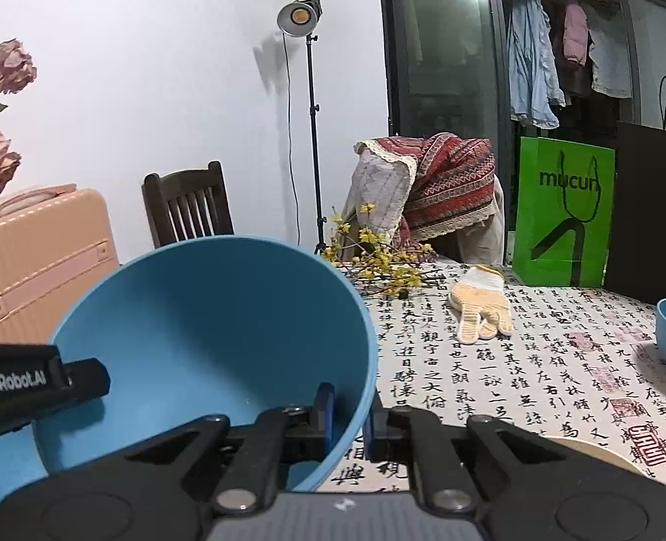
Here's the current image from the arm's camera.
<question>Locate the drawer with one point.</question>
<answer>not in the image</answer>
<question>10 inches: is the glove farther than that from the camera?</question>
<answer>yes</answer>
